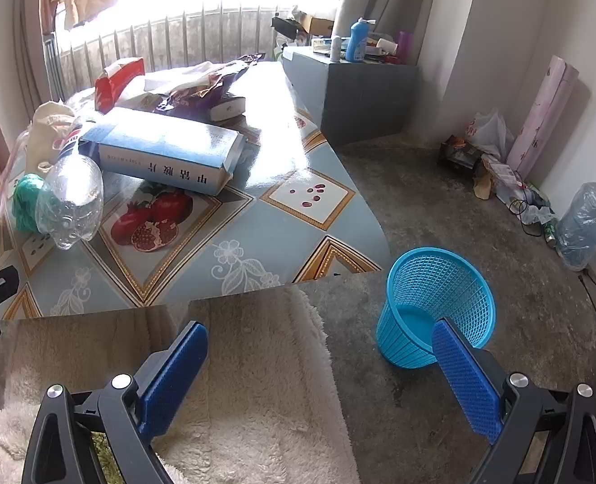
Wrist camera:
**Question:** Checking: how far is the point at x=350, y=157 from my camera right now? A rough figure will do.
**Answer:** 116 cm

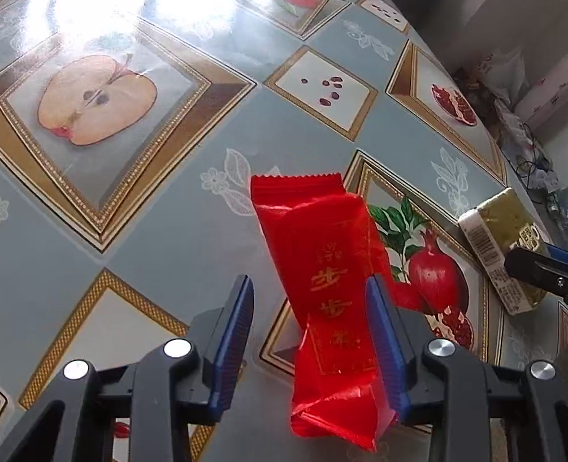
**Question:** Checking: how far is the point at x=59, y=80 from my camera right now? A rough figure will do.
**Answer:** 15 cm

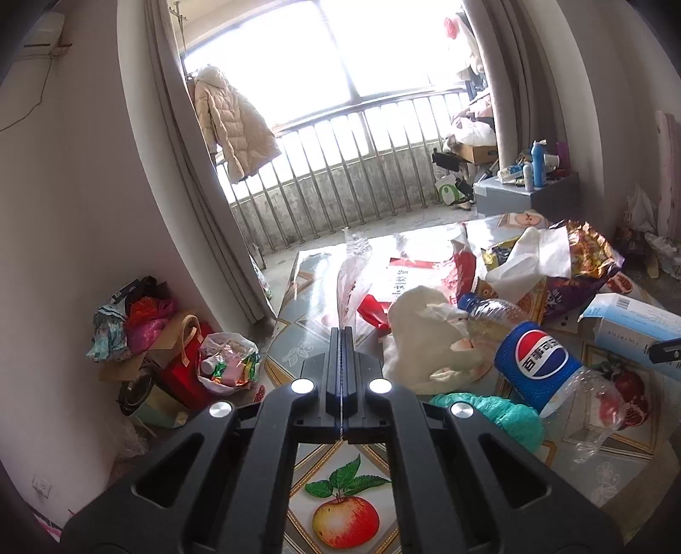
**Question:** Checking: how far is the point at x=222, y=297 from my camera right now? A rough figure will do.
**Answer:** 123 cm

